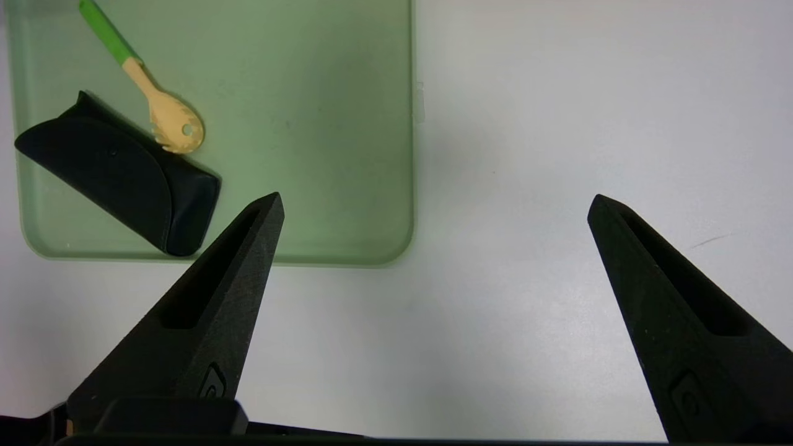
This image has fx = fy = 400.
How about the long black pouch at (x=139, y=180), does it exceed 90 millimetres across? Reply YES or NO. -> NO
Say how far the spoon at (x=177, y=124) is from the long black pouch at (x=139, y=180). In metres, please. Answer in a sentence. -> The segment joining the spoon at (x=177, y=124) and the long black pouch at (x=139, y=180) has a length of 0.056 metres.
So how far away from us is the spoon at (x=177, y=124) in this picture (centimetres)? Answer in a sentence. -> The distance between the lens and the spoon at (x=177, y=124) is 33.6 centimetres.
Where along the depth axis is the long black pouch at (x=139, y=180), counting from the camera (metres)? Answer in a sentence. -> The z-distance from the camera to the long black pouch at (x=139, y=180) is 0.319 metres.
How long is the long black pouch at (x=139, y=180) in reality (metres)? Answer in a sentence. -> The longest measurement of the long black pouch at (x=139, y=180) is around 0.160 metres.
